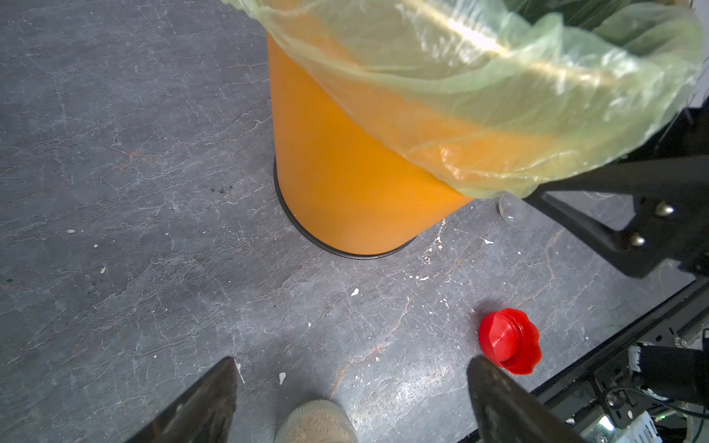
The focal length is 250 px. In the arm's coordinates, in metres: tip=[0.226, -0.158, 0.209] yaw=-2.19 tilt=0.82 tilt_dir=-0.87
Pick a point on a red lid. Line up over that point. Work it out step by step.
Red lid: pixel (510, 342)
Going straight down, the gripper lands at: (306, 330)
Gap right in the picture ≈ 0.273 m
Gap up in the picture ≈ -0.018 m
Picture right, in the arm's axes = (cos(yaw), sin(yaw)) = (cos(-2.19), sin(-2.19)) = (-0.580, -0.814)
Picture up, in the arm's axes = (-sin(yaw), cos(yaw)) = (0.814, -0.580)
Move = gap right × picture right + gap up × picture up = 0.273 × (-0.580, -0.814) + (-0.018) × (0.814, -0.580) = (-0.173, -0.212) m
Target = tip + move = (0.226, -0.158) + (-0.173, -0.212) = (0.053, -0.370) m
Length of the move = √((-0.173)² + (-0.212)²) = 0.274 m
Lined up before moving (within 0.02 m)? 0.274 ≥ 0.02, so no
